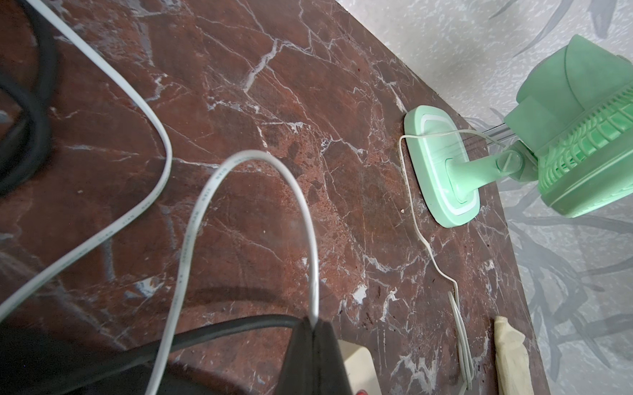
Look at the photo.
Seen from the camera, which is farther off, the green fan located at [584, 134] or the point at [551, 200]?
the point at [551, 200]

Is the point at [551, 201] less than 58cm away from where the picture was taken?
yes

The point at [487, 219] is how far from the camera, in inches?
20.5in

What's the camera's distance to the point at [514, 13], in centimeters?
41.4cm

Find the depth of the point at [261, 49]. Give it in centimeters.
23.0cm

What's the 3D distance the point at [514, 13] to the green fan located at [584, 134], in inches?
11.7in

